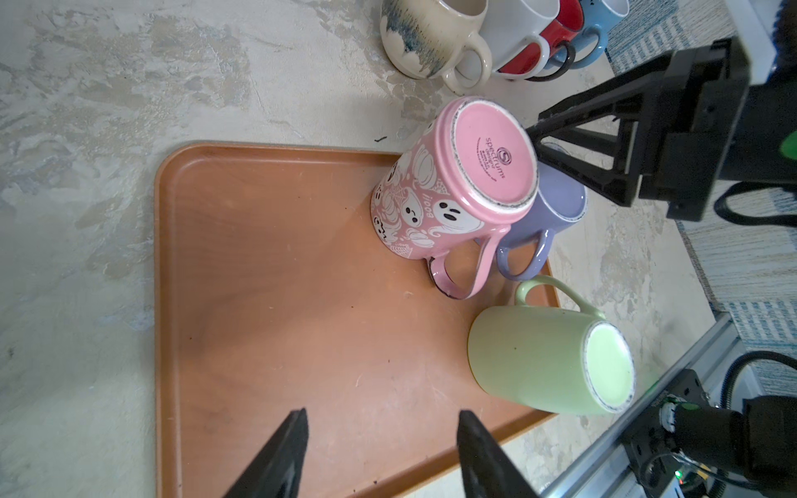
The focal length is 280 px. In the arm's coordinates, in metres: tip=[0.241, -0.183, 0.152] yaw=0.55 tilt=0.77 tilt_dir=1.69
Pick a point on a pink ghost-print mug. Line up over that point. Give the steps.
Pink ghost-print mug: at (458, 187)
Going straight down, the gripper lands at: (312, 348)
Offset right in the picture ≈ 0.063 m
Offset up in the picture ≈ 0.094 m
Picture right, in the arm's axes = (cos(yaw), sin(yaw)) = (cos(0.55), sin(0.55)) = (0.853, 0.523)
Picture up, in the arm's axes = (-sin(yaw), cos(yaw)) = (-0.523, 0.853)
Move = offset right * picture right + offset up * picture up = 0.063 * (0.853, 0.523) + 0.094 * (-0.523, 0.853) = (0.005, 0.113) m
Goal = tip + move = (0.241, -0.183) + (0.005, 0.113) = (0.246, -0.070) m
Length of the move = sqrt(0.005^2 + 0.113^2) = 0.113 m
Lined up already (within 0.02 m)? 0.113 >= 0.02, so no
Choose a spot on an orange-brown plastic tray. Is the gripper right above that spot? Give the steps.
Orange-brown plastic tray: at (297, 318)
Going straight down, the gripper lands at: (312, 348)
Offset right in the picture ≈ -0.013 m
Offset up in the picture ≈ 0.021 m
Picture right, in the arm's axes = (cos(yaw), sin(yaw)) = (cos(0.55), sin(0.55)) = (0.853, 0.523)
Picture up, in the arm's axes = (-sin(yaw), cos(yaw)) = (-0.523, 0.853)
Move = offset right * picture right + offset up * picture up = -0.013 * (0.853, 0.523) + 0.021 * (-0.523, 0.853) = (-0.022, 0.011) m
Goal = tip + move = (0.241, -0.183) + (-0.022, 0.011) = (0.219, -0.172) m
Length of the move = sqrt((-0.022)^2 + 0.011^2) = 0.025 m
Lined up (within 0.02 m)? 0.025 >= 0.02, so no
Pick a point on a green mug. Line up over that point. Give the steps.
Green mug: at (549, 358)
Going straight down, the gripper lands at: (312, 348)
Offset right in the picture ≈ 0.158 m
Offset up in the picture ≈ -0.006 m
Picture right, in the arm's axes = (cos(yaw), sin(yaw)) = (cos(0.55), sin(0.55)) = (0.853, 0.523)
Picture up, in the arm's axes = (-sin(yaw), cos(yaw)) = (-0.523, 0.853)
Move = offset right * picture right + offset up * picture up = 0.158 * (0.853, 0.523) + (-0.006) * (-0.523, 0.853) = (0.138, 0.078) m
Goal = tip + move = (0.241, -0.183) + (0.138, 0.078) = (0.379, -0.105) m
Length of the move = sqrt(0.138^2 + 0.078^2) = 0.159 m
Lined up already (within 0.02 m)? 0.159 >= 0.02, so no
